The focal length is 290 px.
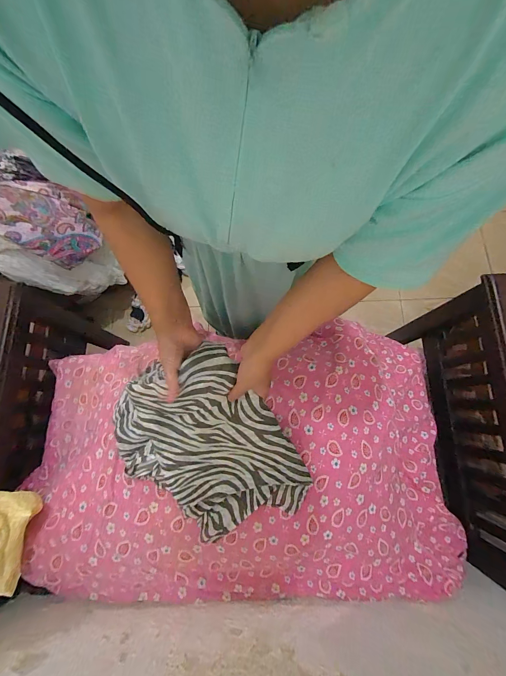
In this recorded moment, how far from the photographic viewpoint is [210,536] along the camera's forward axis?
50.0cm

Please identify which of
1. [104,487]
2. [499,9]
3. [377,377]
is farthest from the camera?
[377,377]

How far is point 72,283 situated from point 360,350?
858 millimetres

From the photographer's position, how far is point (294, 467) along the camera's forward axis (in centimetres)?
49.4

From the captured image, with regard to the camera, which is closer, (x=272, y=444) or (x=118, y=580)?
(x=272, y=444)

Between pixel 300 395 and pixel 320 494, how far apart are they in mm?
176

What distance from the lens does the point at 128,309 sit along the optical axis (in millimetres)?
1211

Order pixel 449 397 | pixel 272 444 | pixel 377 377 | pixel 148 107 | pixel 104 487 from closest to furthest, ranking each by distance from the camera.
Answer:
1. pixel 148 107
2. pixel 272 444
3. pixel 104 487
4. pixel 377 377
5. pixel 449 397

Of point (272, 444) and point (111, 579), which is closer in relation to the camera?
point (272, 444)

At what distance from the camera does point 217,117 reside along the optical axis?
17.6 centimetres

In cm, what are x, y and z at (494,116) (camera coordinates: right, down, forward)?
(12.2, -11.2, 14.7)

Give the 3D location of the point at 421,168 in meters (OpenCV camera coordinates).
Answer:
(0.104, -0.105, 0.179)

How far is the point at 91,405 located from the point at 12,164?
2.157ft

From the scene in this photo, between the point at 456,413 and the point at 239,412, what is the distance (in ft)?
2.133

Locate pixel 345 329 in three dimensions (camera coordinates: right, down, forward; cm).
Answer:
(20.4, -1.9, 63.7)

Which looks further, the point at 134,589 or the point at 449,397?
the point at 449,397

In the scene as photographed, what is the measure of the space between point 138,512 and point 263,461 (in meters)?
0.246

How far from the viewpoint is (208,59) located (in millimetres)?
148

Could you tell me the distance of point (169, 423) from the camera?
49.1cm

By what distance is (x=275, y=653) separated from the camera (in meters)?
0.456

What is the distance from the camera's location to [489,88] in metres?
0.137

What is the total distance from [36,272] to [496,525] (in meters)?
1.317

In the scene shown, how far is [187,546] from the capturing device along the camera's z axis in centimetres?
52.1
